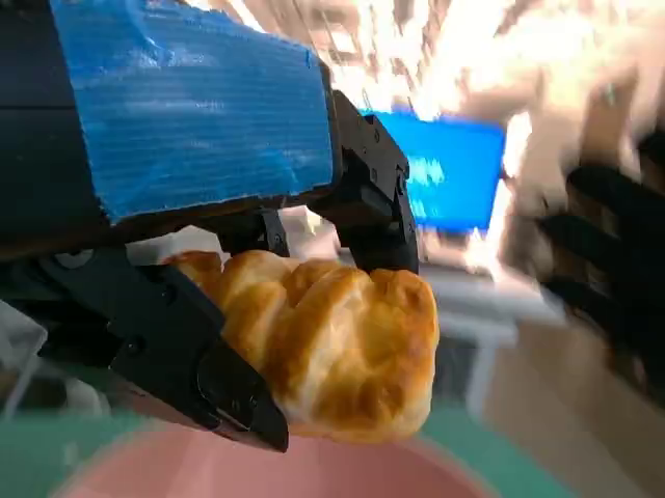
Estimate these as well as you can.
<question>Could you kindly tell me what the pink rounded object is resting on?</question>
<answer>A green surface</answer>
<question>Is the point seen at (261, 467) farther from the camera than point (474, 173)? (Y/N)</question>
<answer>N</answer>
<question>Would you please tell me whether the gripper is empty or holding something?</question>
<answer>The gripper is holding something.</answer>
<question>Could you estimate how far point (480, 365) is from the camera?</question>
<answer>1022mm</answer>
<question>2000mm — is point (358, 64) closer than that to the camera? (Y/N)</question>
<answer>N</answer>
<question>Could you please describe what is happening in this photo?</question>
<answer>A black gripper with blue tape on it is holding a golden-brown item that looks like a piece of bread or pastry. Below it is a blurry pink, rounded object on a green surface. The background is blurred, with a bright blue screen-like rectangle and bright lights.</answer>
